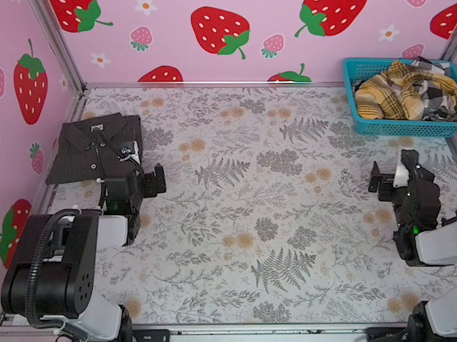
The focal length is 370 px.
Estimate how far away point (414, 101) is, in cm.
105.7
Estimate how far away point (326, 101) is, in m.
1.198
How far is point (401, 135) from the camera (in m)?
1.091
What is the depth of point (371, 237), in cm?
90.8
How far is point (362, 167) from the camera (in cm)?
103.7
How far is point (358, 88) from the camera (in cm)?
109.5
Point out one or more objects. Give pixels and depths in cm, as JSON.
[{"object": "grey white plaid shirt", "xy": [437, 105], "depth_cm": 101.5}, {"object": "yellow plaid shirt", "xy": [391, 95], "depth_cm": 105.6}, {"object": "teal plastic basket", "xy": [368, 127], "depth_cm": 105.5}]
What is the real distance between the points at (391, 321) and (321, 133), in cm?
51.5
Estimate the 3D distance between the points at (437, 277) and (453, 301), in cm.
28.9
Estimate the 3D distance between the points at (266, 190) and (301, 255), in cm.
18.9
